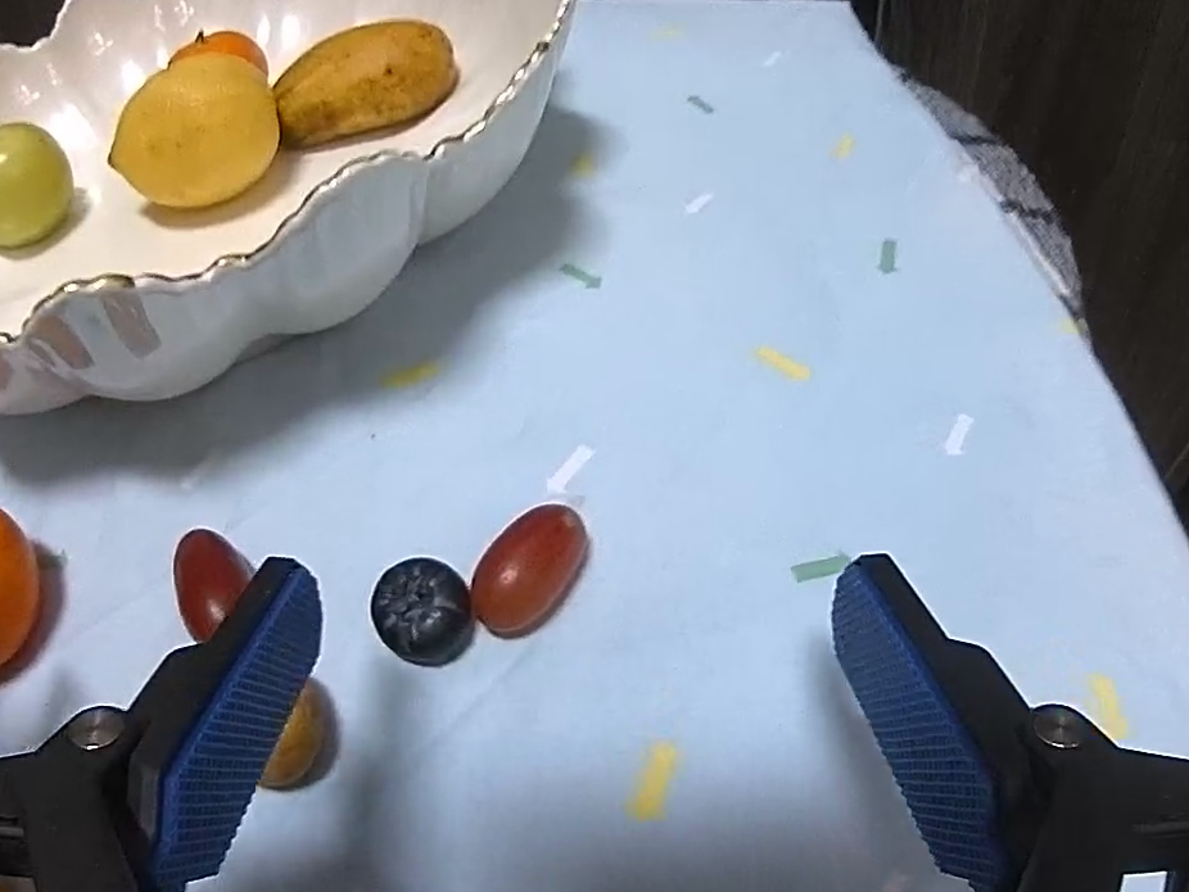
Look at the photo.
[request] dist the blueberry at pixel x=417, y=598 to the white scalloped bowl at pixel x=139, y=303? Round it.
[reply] ~3 inches
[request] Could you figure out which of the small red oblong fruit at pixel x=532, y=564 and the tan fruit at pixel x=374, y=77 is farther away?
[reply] The tan fruit
